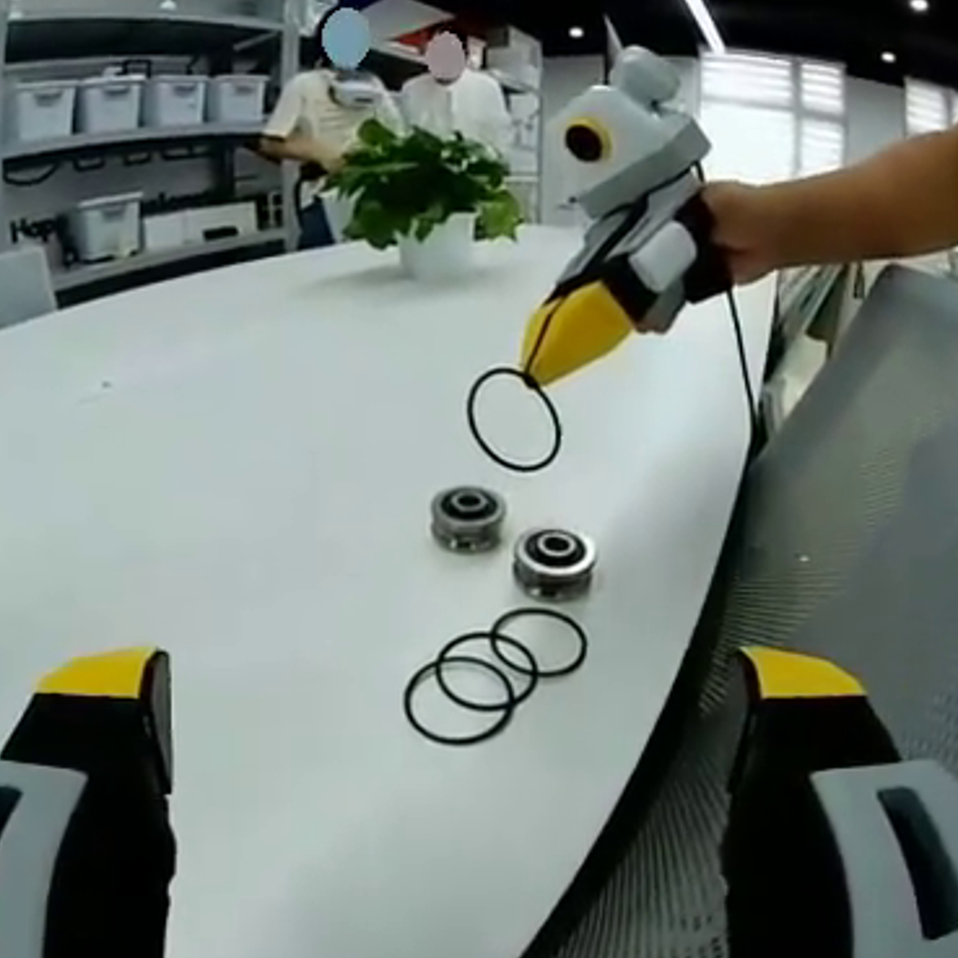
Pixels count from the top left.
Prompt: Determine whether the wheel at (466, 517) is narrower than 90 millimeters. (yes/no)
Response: yes

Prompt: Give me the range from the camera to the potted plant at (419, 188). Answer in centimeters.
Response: The depth is 90.4 centimeters.

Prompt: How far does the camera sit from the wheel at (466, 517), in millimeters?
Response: Estimated at 293 millimeters.

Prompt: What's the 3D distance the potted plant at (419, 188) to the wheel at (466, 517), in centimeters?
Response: About 75.8 centimeters.

